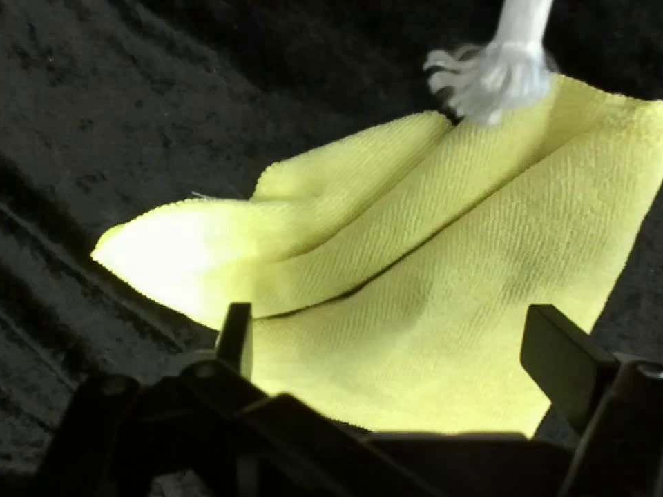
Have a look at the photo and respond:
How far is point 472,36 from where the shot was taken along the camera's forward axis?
0.650ft

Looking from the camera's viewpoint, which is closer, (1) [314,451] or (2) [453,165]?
(1) [314,451]

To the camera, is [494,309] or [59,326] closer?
[494,309]

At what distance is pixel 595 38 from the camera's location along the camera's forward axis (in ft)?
0.657

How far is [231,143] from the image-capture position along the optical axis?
0.204m

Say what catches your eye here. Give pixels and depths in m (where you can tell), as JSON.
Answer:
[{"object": "yellow ribbed cloth", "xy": [458, 262], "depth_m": 0.184}, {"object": "white rope", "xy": [523, 28]}]

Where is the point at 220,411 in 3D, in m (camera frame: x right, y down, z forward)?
(-0.022, 0.032, 0.098)

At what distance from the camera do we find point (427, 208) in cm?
18.5

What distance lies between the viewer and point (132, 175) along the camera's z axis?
0.205 m

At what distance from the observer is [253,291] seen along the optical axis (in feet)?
0.643

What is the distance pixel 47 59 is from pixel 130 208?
65mm

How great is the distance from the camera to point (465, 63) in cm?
14.3

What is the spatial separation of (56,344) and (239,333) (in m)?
0.137

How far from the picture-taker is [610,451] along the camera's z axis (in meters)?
0.086

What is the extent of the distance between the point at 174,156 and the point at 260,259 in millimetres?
56

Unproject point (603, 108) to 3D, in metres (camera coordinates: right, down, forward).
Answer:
(0.094, -0.049, 0.185)

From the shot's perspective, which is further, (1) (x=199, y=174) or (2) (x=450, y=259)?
(1) (x=199, y=174)

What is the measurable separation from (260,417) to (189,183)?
0.139 meters
